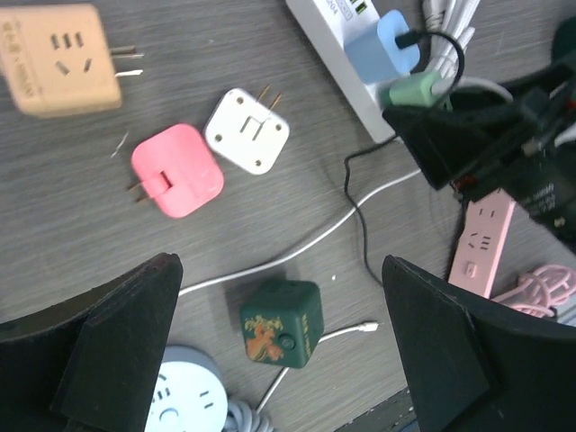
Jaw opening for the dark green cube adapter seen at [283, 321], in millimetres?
75
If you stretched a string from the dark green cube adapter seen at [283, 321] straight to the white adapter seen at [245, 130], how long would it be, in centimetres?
16.0
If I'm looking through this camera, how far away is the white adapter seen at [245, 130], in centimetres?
29.7
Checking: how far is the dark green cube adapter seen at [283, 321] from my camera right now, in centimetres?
28.4
